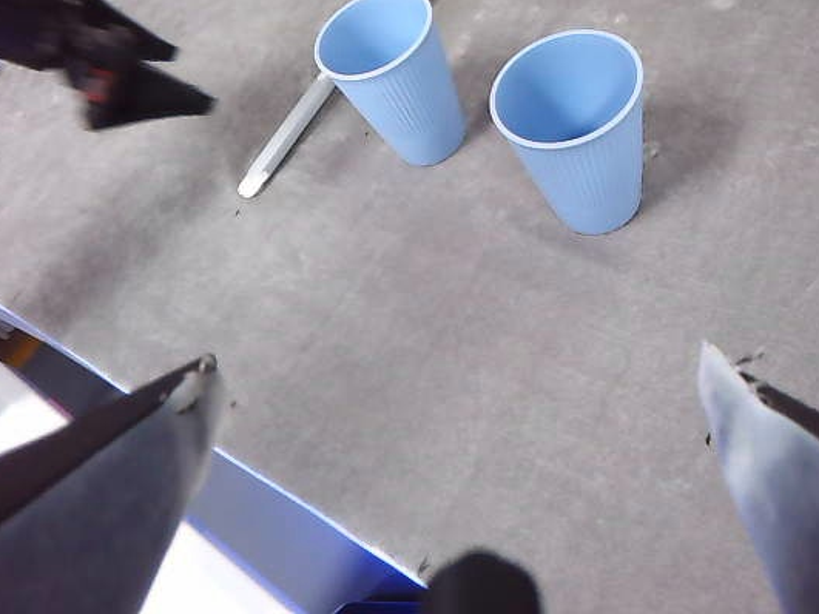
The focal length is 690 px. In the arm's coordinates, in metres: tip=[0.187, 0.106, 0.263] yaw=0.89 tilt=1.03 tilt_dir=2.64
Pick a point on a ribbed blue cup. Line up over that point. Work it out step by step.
Ribbed blue cup: at (381, 50)
Going straight down, the gripper lands at: (613, 604)
Error right in the picture ≈ -0.113 m
Error up in the picture ≈ 0.340 m
Picture right, in the arm's axes = (cos(yaw), sin(yaw)) = (cos(0.89), sin(0.89)) = (0.629, 0.777)
Picture up, in the arm's axes = (-sin(yaw), cos(yaw)) = (-0.777, 0.629)
Move = error right * picture right + error up * picture up = -0.113 * (0.629, 0.777) + 0.340 * (-0.777, 0.629) = (-0.335, 0.126) m
New position = tip + move = (0.187, 0.106) + (-0.335, 0.126) = (-0.148, 0.232) m
Length of the move = sqrt((-0.335)^2 + 0.126^2) = 0.358 m
Lined up to begin with (within 0.02 m)? 0.358 >= 0.02, so no
